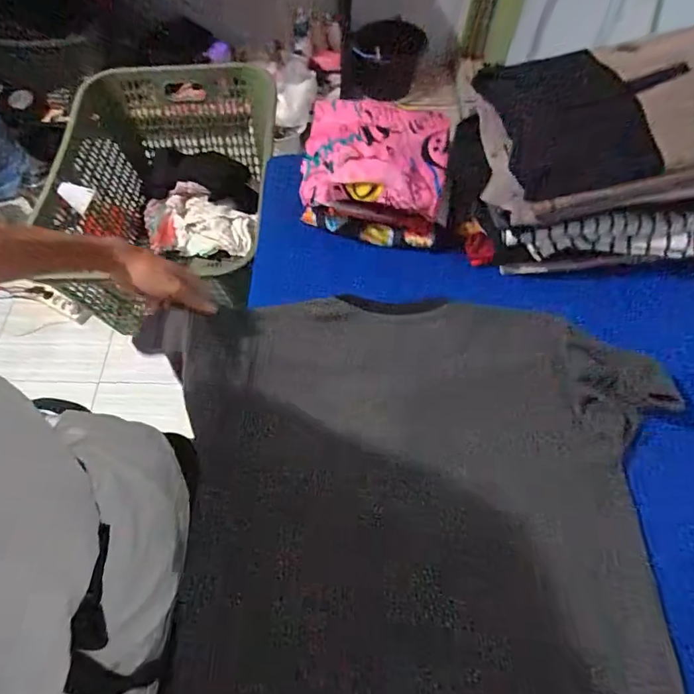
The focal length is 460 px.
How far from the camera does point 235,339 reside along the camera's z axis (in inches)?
23.85

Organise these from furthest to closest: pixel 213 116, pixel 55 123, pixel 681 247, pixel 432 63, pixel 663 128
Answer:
pixel 432 63
pixel 55 123
pixel 213 116
pixel 681 247
pixel 663 128

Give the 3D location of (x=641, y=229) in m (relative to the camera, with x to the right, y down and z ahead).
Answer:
(0.367, -0.151, 0.611)

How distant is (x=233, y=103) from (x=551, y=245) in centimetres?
77.4

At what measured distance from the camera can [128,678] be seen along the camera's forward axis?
380 millimetres

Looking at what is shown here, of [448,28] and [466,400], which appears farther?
[448,28]

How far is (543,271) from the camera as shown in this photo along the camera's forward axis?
66.9 centimetres

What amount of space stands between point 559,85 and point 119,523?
0.71 meters

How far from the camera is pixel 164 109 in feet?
3.36

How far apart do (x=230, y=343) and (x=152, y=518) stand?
0.23 m

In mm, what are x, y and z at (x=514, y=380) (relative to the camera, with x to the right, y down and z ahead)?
(200, 38, 587)

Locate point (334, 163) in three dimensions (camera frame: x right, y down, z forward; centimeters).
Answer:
(-2.1, -26.2, 63.8)

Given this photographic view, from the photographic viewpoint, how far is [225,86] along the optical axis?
97.2cm

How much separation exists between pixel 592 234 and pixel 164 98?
943mm

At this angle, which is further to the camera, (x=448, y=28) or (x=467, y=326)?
(x=448, y=28)

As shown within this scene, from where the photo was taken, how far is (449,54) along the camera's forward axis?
2.04 m

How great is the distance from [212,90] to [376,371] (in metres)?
0.80

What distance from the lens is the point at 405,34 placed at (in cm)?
204.1

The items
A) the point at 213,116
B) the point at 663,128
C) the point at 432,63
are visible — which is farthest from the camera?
the point at 432,63

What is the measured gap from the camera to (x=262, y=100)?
0.99 metres

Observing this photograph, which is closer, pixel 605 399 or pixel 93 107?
pixel 605 399

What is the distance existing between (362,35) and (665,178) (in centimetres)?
197.7

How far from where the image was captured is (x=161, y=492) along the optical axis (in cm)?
47.7
